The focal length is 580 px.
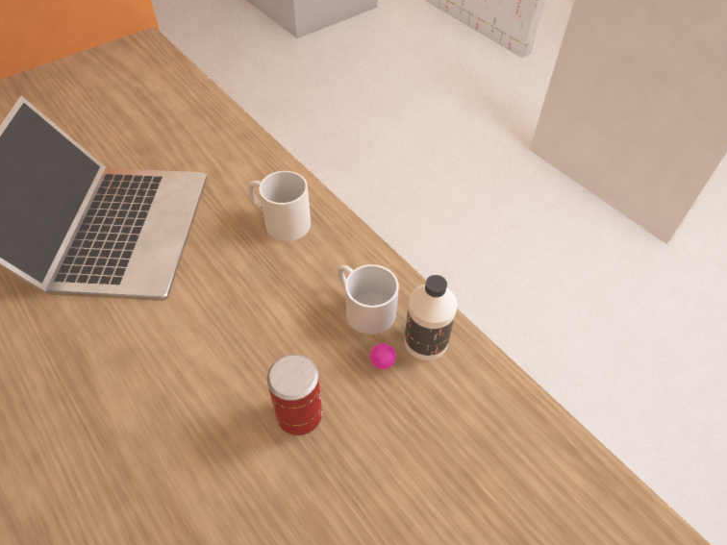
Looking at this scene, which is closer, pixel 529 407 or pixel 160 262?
pixel 529 407

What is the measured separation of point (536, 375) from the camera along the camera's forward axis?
6.370 ft

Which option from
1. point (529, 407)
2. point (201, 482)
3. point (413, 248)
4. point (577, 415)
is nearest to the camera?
point (201, 482)

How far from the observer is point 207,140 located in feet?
3.987

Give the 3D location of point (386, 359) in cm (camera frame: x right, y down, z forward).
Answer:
(3.4, 13.0, 85.9)

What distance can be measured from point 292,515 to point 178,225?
55.7 cm

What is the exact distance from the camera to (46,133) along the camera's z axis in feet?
3.429

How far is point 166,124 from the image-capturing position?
124.7 centimetres

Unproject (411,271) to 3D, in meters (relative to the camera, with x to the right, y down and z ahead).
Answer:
(0.083, -0.002, 1.005)

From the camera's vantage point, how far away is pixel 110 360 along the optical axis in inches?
35.12

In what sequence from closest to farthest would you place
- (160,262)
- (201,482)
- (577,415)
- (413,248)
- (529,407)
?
1. (201,482)
2. (529,407)
3. (160,262)
4. (577,415)
5. (413,248)

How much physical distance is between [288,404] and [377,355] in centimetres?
17.7

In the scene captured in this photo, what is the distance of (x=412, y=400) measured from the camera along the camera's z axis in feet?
2.807

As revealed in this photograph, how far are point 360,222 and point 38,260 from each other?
0.549 meters

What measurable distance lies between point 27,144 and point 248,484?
27.57 inches

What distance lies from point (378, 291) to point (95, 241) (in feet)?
1.668

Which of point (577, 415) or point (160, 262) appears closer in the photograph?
point (160, 262)

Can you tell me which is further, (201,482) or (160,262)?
(160,262)

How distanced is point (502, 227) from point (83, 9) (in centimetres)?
163.6

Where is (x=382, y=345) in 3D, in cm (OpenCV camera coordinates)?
(2.8, 11.0, 86.9)

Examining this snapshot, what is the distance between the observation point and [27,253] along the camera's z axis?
3.112ft

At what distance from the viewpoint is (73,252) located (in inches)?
39.69

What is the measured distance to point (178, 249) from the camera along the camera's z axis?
1016 millimetres
